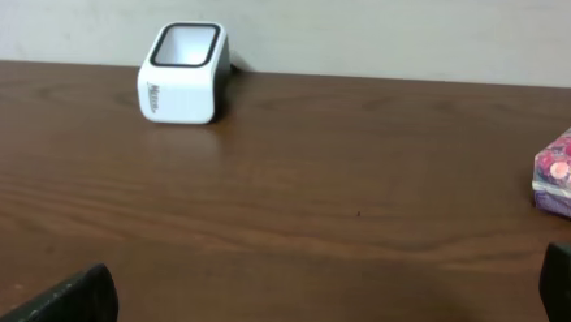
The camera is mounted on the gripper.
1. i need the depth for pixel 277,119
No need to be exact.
Depth: 51 centimeters.
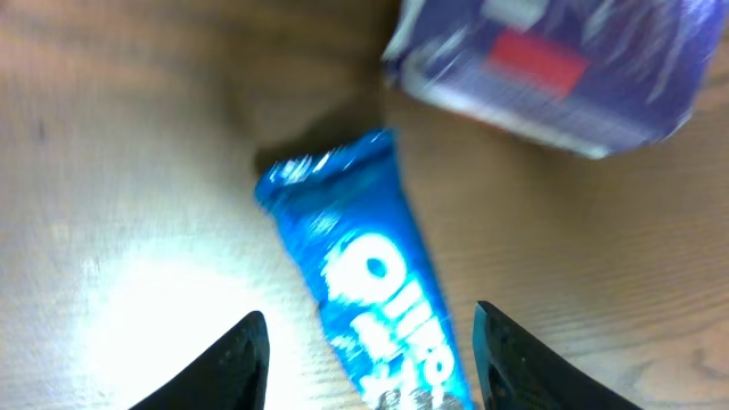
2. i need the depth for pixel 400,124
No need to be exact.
Depth: 17 centimeters.
